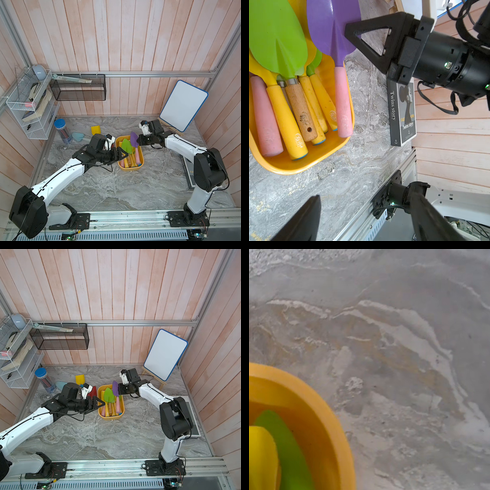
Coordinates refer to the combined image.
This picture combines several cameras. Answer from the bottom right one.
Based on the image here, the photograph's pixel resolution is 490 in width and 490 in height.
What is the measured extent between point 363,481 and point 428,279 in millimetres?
112

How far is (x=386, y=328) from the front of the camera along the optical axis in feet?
0.712

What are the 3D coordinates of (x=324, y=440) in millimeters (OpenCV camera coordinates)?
(-18, 28, 145)

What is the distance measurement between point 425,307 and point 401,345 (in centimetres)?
2.3

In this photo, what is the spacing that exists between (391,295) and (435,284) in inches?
0.89

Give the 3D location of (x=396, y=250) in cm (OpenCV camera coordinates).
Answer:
(1.1, -6.3, 23.1)

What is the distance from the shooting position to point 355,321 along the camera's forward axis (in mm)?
219

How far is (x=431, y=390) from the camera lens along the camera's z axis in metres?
0.206

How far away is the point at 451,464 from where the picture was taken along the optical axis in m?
0.195

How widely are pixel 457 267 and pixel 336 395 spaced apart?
8.9 cm

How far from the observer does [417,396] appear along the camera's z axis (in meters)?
0.205

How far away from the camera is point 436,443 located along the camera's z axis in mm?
198

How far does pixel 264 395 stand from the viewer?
0.161 metres

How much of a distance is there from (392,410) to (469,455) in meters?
0.042

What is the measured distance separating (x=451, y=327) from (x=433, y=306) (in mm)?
15

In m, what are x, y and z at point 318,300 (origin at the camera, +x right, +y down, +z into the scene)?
(-0.032, -0.040, 0.224)

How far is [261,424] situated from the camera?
0.589 ft

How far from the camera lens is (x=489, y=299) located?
0.219m

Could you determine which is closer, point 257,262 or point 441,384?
point 441,384
